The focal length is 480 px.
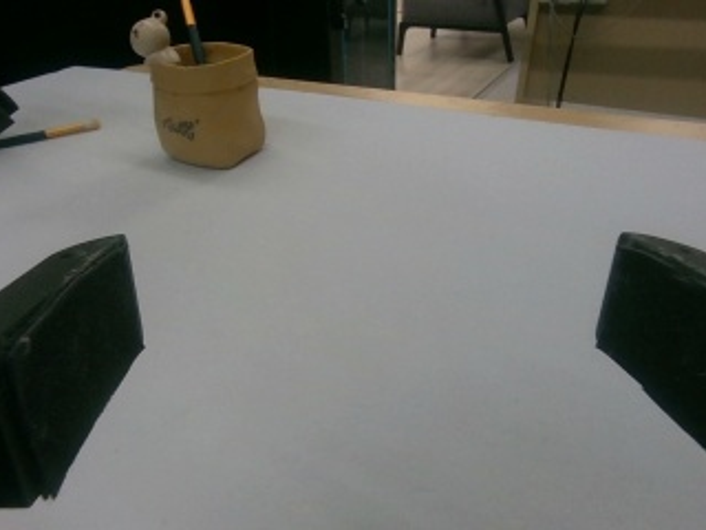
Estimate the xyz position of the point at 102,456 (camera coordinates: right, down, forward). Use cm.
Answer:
(-9.3, 7.1, 17.3)

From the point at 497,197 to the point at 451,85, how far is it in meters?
2.794

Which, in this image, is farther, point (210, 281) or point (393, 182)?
point (393, 182)

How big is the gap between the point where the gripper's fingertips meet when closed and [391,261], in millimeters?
150

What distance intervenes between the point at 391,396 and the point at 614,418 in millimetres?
81

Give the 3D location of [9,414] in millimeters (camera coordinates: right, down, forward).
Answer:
(-45, 19, 60)

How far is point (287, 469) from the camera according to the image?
6.55 inches

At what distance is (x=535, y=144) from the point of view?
375 mm

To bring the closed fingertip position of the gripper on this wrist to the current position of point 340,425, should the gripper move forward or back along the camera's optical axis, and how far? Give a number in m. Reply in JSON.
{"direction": "forward", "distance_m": 0.067}

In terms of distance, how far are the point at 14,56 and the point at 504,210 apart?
3.953 feet

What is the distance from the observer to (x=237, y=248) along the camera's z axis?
10.97 inches

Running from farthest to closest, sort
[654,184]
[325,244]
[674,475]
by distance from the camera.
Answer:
1. [654,184]
2. [325,244]
3. [674,475]

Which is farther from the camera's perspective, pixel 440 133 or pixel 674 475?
pixel 440 133

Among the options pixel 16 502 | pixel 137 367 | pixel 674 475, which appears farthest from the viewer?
pixel 137 367

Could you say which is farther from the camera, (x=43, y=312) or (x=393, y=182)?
(x=393, y=182)

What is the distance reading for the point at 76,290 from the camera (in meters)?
0.073

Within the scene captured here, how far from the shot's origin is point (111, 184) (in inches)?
13.99

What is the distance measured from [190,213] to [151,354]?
127 mm

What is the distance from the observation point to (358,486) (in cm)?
16.0

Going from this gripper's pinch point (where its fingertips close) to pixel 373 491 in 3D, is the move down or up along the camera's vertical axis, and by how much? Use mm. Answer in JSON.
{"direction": "down", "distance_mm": 69}

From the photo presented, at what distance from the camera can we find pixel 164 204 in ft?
1.069

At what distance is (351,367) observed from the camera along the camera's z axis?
202mm

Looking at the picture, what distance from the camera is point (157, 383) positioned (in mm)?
200

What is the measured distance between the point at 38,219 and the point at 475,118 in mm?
356

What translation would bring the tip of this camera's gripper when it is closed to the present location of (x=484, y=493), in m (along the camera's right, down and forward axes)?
(0.038, 0.068, 0.044)

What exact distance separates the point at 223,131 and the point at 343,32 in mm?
1562

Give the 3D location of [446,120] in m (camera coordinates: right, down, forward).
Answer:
(0.082, -0.128, 0.427)
